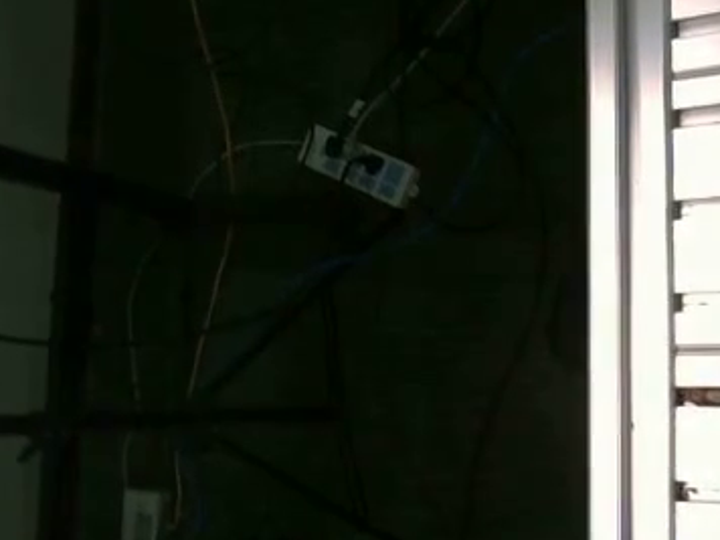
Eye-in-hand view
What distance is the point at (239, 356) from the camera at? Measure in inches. about 54.4 inches
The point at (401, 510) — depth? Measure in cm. about 120.3 centimeters
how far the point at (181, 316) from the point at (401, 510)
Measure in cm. about 52.9 centimeters
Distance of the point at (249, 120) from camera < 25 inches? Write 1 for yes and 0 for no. 0
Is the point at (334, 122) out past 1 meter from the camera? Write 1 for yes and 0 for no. 1
